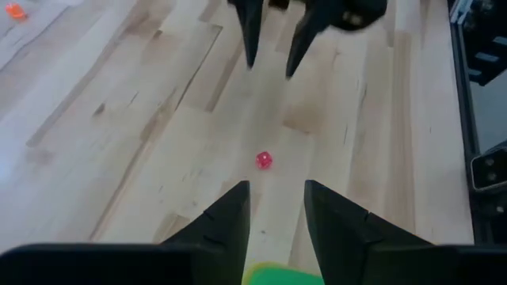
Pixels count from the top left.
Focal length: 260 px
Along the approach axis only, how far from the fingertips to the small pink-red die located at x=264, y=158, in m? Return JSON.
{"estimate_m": 0.163}
